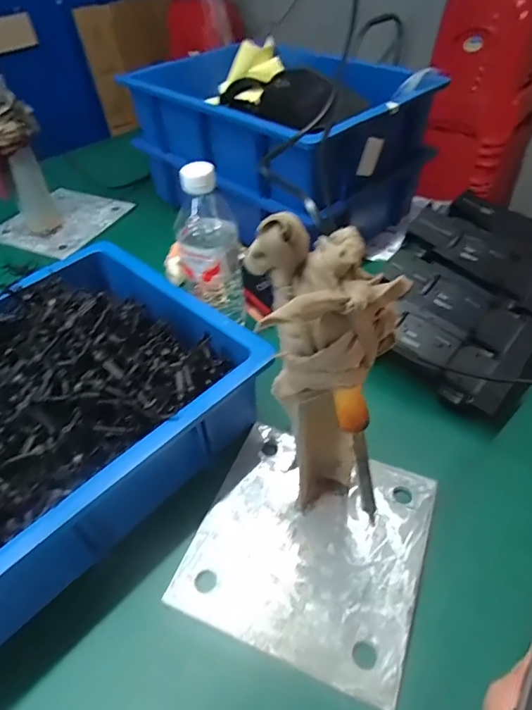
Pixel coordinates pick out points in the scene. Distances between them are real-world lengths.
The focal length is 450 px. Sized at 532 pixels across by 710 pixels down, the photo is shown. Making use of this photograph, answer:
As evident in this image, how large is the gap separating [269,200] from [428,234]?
0.222 metres

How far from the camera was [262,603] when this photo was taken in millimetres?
372

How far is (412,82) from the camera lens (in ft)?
2.027

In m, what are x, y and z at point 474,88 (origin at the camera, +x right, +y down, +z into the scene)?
(0.789, -1.007, 1.688)

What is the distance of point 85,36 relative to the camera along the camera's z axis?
2.206 metres

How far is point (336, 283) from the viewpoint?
245mm

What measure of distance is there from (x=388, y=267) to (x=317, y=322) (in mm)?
328

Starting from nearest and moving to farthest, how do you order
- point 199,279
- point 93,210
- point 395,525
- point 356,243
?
point 356,243, point 395,525, point 199,279, point 93,210

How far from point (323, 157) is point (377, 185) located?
0.188m

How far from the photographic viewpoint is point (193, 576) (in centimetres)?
39.2

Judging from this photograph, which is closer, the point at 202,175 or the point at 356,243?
the point at 356,243

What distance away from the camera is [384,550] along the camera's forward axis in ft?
1.306

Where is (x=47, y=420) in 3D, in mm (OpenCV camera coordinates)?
(-185, 56, 377)

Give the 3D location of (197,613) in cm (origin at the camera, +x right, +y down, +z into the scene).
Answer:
(-5.7, 21.5, 37.1)

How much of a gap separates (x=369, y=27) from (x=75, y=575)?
2.398 meters

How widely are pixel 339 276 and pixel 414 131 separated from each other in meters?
0.531

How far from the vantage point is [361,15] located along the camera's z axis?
2.076 metres

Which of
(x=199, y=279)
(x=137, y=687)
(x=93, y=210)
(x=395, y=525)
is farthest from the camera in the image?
(x=93, y=210)

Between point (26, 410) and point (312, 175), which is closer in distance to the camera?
point (26, 410)

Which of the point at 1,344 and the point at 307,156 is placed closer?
the point at 1,344

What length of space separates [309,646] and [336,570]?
6.3 centimetres

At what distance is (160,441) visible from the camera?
36.6 centimetres

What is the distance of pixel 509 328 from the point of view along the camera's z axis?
513 mm
